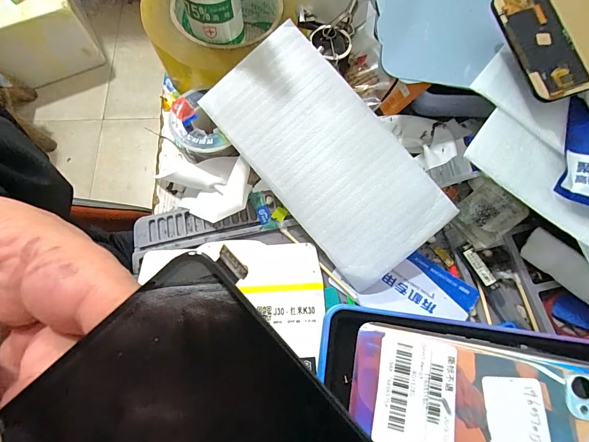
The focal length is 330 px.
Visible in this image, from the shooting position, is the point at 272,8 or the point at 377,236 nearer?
the point at 377,236

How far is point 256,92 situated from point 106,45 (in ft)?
4.503

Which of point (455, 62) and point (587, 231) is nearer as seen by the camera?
point (587, 231)

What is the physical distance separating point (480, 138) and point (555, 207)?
0.182ft

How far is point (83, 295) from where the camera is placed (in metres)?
0.086

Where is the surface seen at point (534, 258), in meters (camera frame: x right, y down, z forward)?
(0.157, 0.024, 0.213)

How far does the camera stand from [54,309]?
8.6 cm

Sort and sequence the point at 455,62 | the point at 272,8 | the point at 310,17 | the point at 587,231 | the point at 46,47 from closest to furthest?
the point at 587,231
the point at 455,62
the point at 310,17
the point at 272,8
the point at 46,47

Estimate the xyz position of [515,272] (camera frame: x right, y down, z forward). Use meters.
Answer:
(0.149, 0.035, 0.219)

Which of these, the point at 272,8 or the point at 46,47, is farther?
the point at 46,47

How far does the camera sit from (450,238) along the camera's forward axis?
0.733 ft

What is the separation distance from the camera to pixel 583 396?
172 mm

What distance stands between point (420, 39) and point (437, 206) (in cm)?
10.6

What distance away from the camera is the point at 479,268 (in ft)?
0.698

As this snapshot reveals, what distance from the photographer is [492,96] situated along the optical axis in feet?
0.633

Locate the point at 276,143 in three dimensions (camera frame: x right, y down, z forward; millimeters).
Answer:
(-12, -51, 214)

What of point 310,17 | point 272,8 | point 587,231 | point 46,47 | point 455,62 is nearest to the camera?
point 587,231

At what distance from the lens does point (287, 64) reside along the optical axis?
0.715ft

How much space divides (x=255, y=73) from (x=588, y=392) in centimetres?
26.8

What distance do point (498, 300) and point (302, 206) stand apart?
5.61 inches

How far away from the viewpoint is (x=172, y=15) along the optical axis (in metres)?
0.238

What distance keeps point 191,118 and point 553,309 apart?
0.905 feet

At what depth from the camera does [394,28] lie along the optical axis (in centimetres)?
20.7
